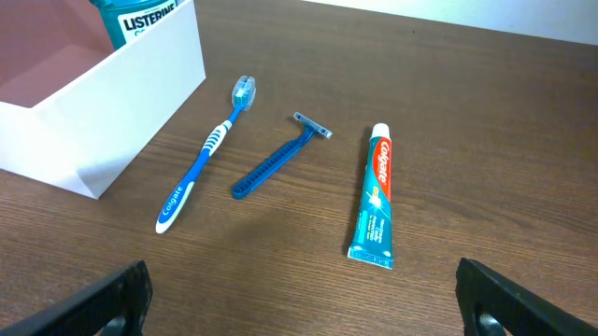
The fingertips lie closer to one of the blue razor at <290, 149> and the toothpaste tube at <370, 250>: the toothpaste tube.
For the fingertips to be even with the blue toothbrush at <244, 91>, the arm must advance twenty-six centimetres.
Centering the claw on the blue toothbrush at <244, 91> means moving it six centimetres to the left and one centimetre up.
